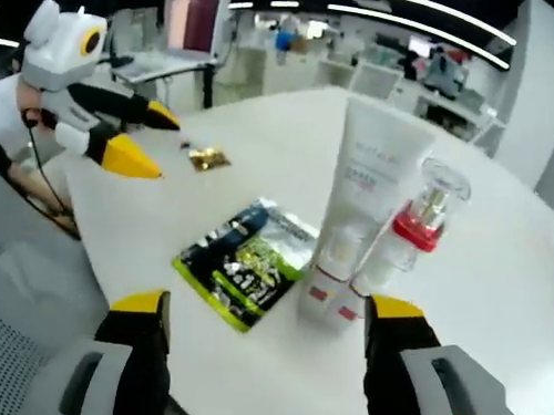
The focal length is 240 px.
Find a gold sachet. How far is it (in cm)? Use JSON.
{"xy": [207, 157], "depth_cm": 41.7}
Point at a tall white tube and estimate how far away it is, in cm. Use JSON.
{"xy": [368, 182], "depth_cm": 14.4}
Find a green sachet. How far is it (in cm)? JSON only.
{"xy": [249, 268], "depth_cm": 24.3}
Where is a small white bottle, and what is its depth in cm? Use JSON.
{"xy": [326, 282], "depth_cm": 15.8}
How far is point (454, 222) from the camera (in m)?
0.33
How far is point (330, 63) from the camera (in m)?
2.32
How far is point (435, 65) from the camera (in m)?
2.41
